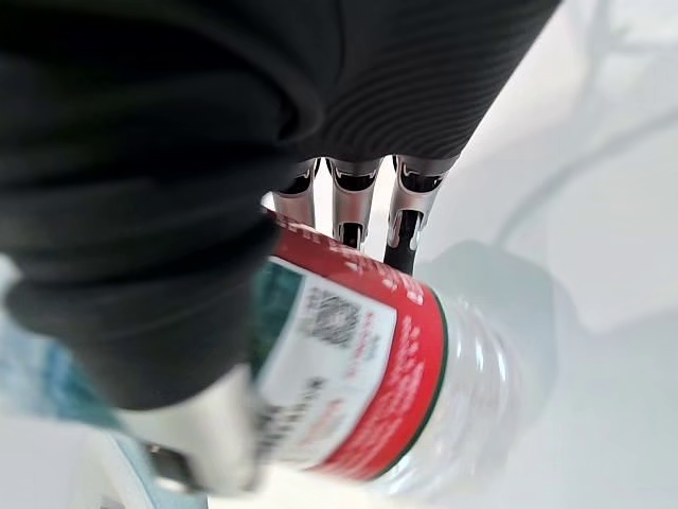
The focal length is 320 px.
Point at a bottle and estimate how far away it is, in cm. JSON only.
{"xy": [387, 384], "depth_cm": 7.6}
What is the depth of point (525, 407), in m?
0.117
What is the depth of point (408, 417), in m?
0.080
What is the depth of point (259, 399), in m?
0.070
